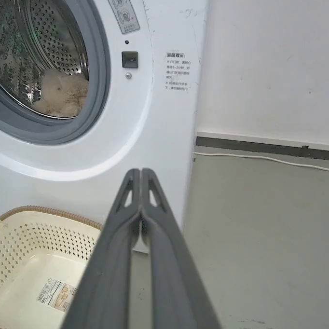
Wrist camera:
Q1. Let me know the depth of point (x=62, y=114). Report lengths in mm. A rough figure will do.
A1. 597

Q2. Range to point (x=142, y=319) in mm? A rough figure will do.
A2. 495

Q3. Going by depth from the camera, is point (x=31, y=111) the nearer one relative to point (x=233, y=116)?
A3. Yes.

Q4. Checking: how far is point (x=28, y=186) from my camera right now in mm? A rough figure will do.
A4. 529

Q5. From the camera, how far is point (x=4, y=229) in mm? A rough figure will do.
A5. 516

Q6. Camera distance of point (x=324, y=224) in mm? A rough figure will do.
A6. 721

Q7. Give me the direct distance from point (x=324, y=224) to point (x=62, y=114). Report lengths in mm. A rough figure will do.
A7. 793

